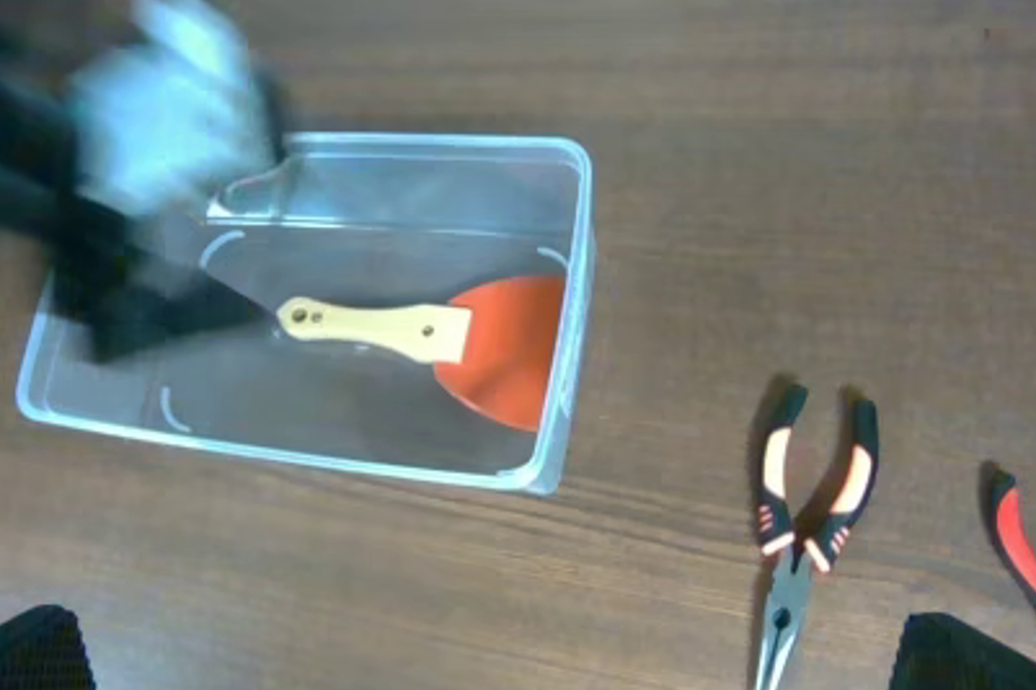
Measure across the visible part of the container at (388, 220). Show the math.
Physical span ≈ 20.3 cm
Opposite edges: (289, 462), (328, 136)
Span in pixels = √((328 - 289)² + (462 - 136)²) = 328 px
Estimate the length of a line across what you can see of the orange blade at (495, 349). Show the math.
Physical span ≈ 8.5 cm
Opposite edges: (484, 415), (508, 280)
Span in pixels = √((508 - 484)² + (415 - 280)²) = 137 px
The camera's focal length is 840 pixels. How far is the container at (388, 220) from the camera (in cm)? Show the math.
Depth = focal length · physical span / span in pixels = 840 · 20.3 / 328 = 52.0 cm
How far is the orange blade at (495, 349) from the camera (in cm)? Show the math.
Depth = focal length · physical span / span in pixels = 840 · 8.5 / 137 = 52.1 cm
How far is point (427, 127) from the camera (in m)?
0.587
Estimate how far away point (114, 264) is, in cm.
33.3
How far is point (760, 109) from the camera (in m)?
0.528
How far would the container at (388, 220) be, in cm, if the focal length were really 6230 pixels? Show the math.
Depth = focal length · physical span / span in pixels = 6230 · 20.3 / 328 = 385.6 cm
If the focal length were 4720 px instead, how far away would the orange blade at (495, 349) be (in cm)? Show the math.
Depth = focal length · physical span / span in pixels = 4720 · 8.5 / 137 = 292.8 cm
